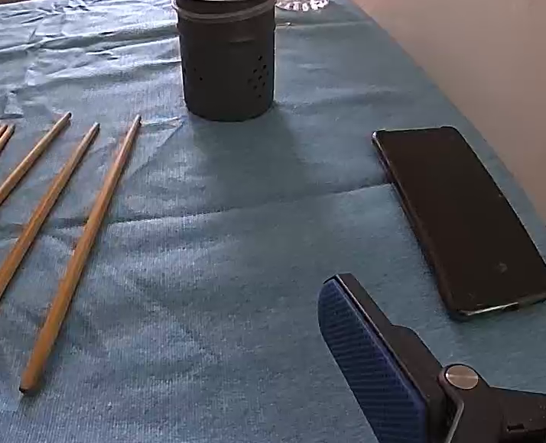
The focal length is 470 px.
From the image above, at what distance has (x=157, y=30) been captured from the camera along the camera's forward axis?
0.480 m

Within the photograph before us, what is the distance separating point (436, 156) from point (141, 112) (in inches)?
9.18

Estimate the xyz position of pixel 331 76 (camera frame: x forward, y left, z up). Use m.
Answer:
(0.422, -0.058, 0.131)

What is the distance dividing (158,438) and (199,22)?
0.260 m

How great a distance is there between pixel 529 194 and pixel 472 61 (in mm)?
179

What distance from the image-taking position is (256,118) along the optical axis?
363mm

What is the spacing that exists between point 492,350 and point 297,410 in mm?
106

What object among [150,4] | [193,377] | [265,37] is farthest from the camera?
[150,4]

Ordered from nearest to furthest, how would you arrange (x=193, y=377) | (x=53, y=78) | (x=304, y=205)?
(x=193, y=377) < (x=304, y=205) < (x=53, y=78)

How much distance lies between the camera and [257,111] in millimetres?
361

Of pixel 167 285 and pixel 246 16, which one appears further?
pixel 246 16

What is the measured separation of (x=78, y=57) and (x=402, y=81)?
32.9 centimetres

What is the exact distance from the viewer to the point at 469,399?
7.5 cm

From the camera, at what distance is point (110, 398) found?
7.50 inches

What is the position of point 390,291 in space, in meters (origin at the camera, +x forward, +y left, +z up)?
(0.248, -0.065, -0.038)

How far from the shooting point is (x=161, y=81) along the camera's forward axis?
403 millimetres

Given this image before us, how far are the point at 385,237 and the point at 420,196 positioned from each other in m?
0.039

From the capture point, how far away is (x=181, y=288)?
240 mm

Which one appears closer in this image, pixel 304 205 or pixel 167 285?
pixel 167 285

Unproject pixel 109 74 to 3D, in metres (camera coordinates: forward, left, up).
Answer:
(0.404, 0.150, 0.137)

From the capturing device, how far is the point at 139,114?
0.360m

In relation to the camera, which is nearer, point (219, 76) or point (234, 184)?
point (234, 184)

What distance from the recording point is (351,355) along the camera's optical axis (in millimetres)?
104
